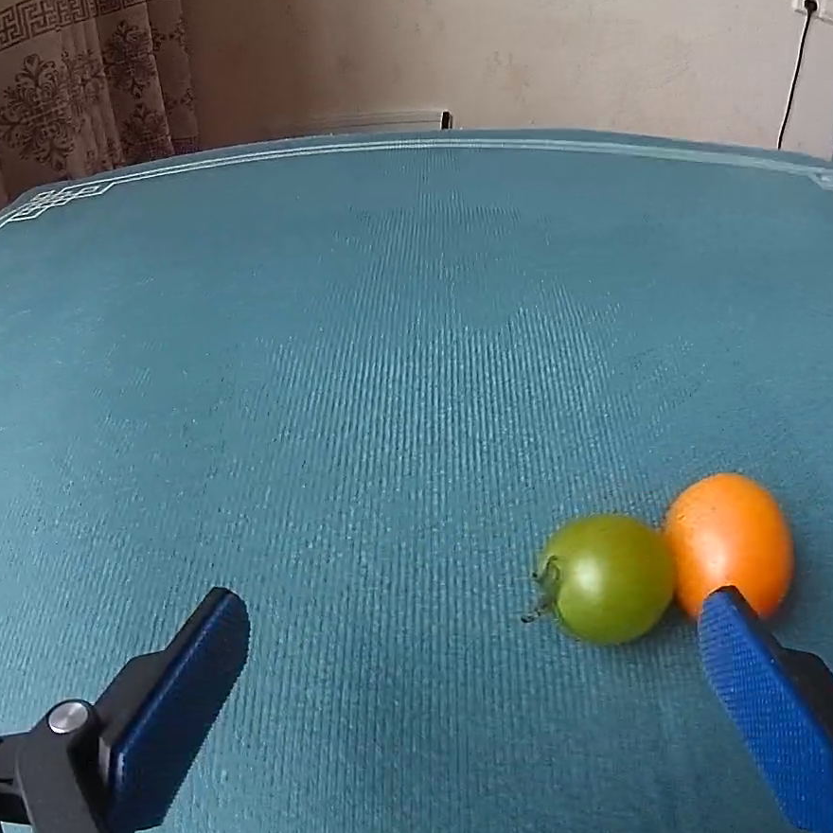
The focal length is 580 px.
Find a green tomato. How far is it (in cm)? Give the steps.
Location: (604, 576)
Endpoints: (583, 639), (626, 516)
Apparent size = sqrt((626 - 583)**2 + (639 - 516)**2) = 130 px
Real size ~ 3.2 cm
Distance from the camera = focal length * real size / apparent size = 580 * 3.2 / 130 = 14.3 cm
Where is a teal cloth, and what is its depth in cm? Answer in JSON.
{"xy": [330, 383], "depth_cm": 20.8}
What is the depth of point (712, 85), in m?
1.200
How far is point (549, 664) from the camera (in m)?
0.144
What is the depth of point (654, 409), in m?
0.207
